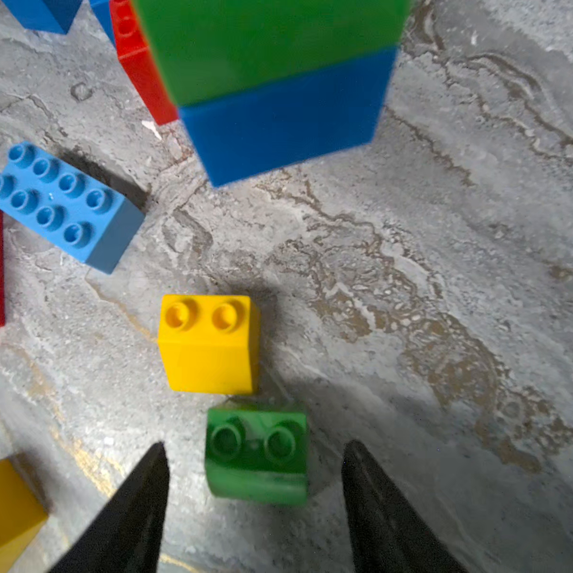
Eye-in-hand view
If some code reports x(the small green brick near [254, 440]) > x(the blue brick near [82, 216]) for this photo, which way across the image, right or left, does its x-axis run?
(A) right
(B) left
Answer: (A) right
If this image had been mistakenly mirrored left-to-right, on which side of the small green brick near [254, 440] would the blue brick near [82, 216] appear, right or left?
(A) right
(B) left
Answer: (A) right
